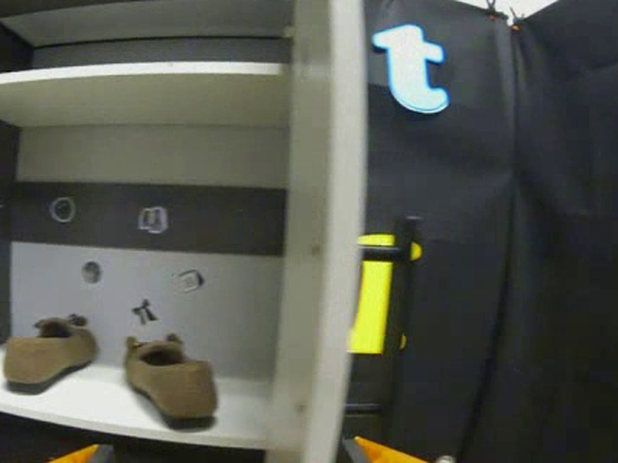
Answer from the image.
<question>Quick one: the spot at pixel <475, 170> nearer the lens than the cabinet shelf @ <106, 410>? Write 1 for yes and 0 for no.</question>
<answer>0</answer>
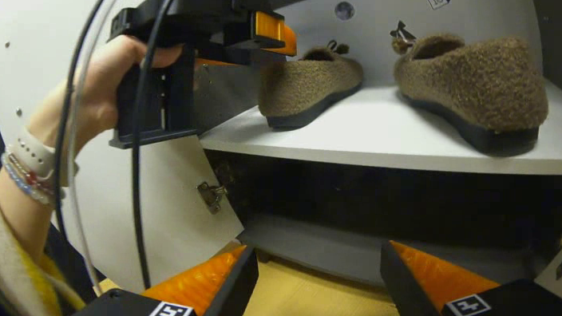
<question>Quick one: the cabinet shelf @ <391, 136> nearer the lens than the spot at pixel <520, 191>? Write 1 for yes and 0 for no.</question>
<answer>1</answer>
